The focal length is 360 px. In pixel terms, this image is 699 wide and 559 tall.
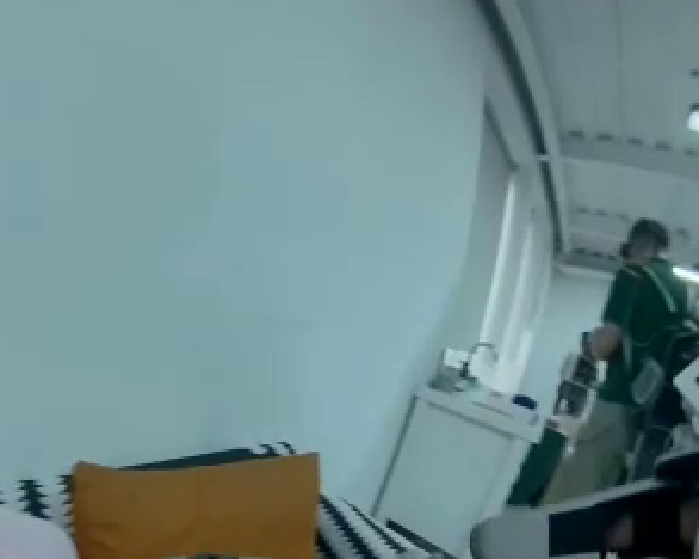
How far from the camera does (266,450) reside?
2.439 feet

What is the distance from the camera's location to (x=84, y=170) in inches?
16.48

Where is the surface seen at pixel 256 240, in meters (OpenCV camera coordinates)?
(-0.174, -0.081, 0.703)

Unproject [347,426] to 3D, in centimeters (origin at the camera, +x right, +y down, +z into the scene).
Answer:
(1.2, 45.0, 109.4)

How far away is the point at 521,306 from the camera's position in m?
3.778

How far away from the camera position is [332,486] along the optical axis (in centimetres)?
109.5

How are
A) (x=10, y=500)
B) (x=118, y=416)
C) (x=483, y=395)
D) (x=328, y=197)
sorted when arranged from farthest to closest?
(x=483, y=395) > (x=328, y=197) > (x=118, y=416) > (x=10, y=500)

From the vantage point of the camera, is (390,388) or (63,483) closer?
(63,483)

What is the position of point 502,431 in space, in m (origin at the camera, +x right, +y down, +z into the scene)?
(0.595, 0.518, 1.318)

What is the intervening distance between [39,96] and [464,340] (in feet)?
8.909

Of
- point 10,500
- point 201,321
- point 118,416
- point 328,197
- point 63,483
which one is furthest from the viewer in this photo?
point 328,197

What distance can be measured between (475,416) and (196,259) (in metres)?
1.214

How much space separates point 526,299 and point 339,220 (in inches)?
136.98

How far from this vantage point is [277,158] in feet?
2.412

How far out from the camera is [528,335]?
13.836 ft

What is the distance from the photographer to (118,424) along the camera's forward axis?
47.0 centimetres

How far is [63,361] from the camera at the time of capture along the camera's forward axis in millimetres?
393

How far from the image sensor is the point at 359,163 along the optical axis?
973 millimetres

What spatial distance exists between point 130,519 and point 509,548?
1.425ft

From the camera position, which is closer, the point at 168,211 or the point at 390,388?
the point at 168,211

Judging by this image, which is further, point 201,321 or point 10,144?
point 201,321

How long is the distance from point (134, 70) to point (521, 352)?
4257mm

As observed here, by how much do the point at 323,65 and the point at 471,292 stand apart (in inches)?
82.22
